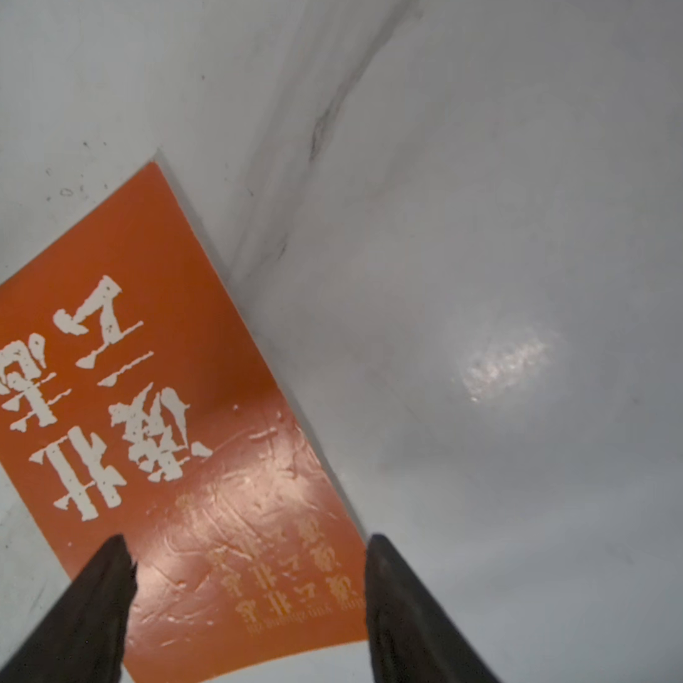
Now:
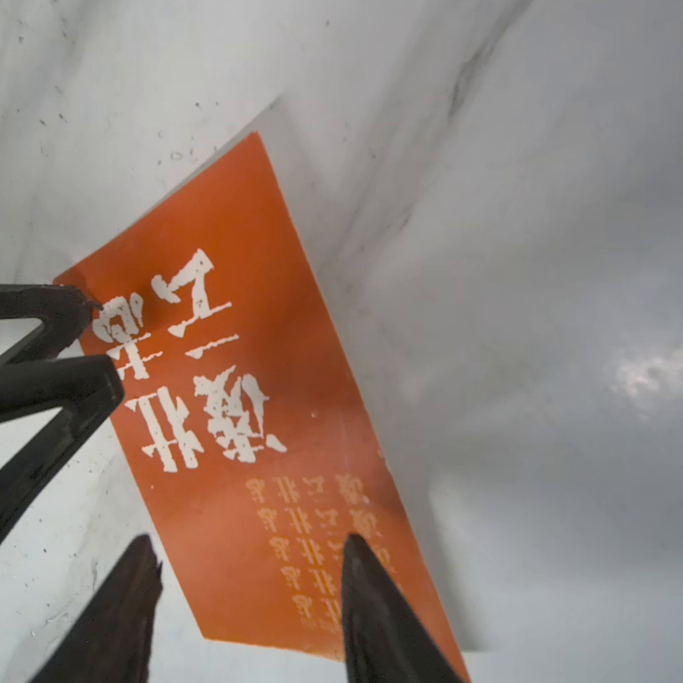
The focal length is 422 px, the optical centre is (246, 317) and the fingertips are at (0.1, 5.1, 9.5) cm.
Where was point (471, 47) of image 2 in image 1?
[322, 105]
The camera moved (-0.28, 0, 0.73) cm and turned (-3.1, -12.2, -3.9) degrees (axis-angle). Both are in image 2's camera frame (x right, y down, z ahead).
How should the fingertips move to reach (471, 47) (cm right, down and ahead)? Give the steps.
In image 1: (322, 105)
Lens distortion: small, but non-square pixels can throw off triangulation
Depth by eye ≈ 8.2 cm
Right of the camera ≈ 4.4 cm
Down from the camera ≈ -4.9 cm
Offset = (right, down, depth) − fingertips = (4.4, -4.9, 8.2) − (0.1, 5.1, 9.5) = (4.3, -10.0, -1.3) cm
Between the fingers? no
